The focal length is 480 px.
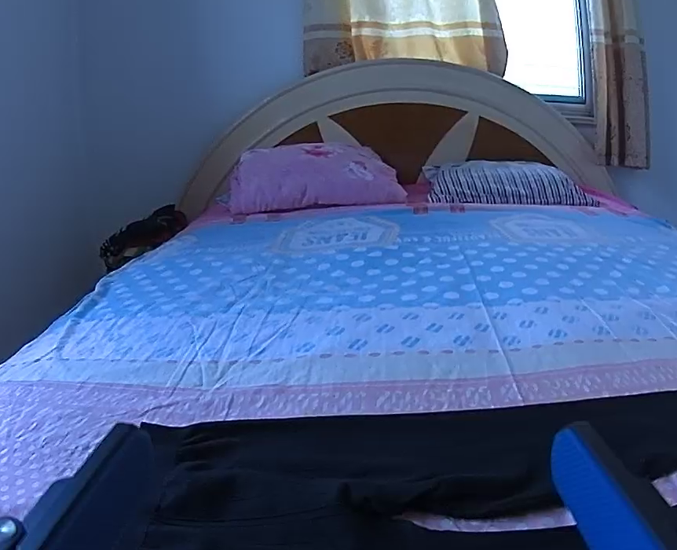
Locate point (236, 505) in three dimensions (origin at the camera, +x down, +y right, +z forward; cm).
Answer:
(19.4, -8.8, 36.7)

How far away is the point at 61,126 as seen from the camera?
1.811 meters

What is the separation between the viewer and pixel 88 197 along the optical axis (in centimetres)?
203.9

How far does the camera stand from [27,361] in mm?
660

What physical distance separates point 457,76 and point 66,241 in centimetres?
179.0

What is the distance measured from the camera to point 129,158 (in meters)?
2.044

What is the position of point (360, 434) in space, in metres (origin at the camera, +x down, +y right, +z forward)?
(0.160, 0.022, 0.466)

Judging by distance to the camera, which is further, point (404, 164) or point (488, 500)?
point (404, 164)

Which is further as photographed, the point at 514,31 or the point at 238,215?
the point at 514,31

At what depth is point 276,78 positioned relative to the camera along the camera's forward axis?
1.927 metres

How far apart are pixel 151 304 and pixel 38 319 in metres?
1.121

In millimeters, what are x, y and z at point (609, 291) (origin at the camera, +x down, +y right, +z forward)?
(28, 501, 793)

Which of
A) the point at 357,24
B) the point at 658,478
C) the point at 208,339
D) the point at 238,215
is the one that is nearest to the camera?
the point at 658,478

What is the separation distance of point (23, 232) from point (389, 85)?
61.24 inches

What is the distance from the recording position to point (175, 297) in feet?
2.982

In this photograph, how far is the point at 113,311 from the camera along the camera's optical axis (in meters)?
0.838

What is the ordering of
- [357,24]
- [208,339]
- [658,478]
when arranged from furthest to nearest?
[357,24]
[208,339]
[658,478]

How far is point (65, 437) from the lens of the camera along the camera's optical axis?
47.0 cm

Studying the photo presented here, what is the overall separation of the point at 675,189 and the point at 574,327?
5.993 feet

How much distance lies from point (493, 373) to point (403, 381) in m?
0.115

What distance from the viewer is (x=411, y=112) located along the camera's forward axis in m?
1.871

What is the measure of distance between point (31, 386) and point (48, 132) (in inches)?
62.01

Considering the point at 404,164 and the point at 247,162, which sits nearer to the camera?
the point at 247,162
